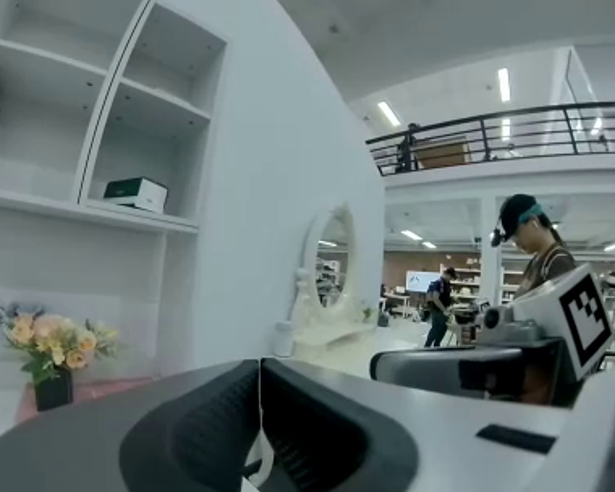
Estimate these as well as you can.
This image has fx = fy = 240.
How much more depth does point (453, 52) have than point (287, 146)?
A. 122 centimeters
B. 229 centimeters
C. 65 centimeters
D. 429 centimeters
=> B
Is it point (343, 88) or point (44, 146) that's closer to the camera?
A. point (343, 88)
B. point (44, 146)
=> B
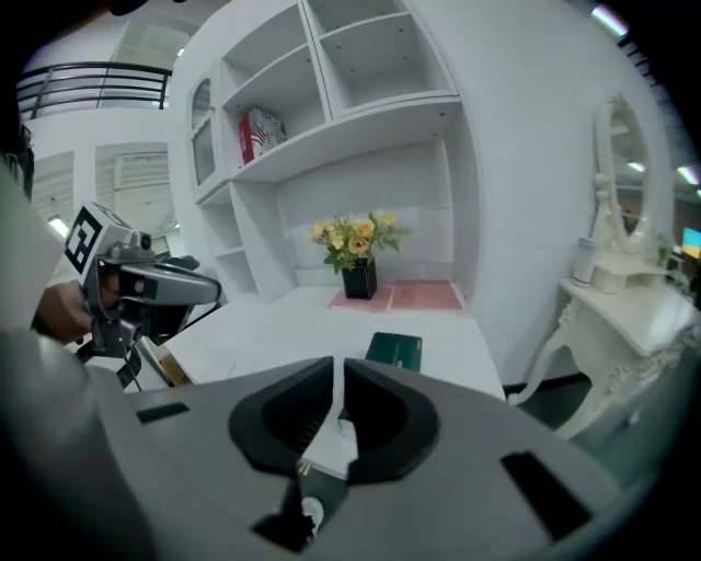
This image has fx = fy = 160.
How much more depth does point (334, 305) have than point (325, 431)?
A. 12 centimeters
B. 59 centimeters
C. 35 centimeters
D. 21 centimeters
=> C
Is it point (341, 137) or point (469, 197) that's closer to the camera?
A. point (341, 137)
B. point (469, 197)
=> B
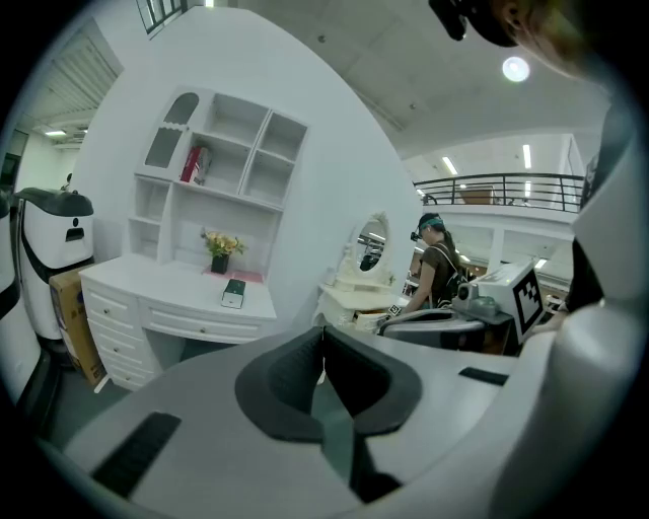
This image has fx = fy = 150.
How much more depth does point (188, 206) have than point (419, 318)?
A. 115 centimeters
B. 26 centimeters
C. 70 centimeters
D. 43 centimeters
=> C
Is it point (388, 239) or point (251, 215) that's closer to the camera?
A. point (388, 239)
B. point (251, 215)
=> B
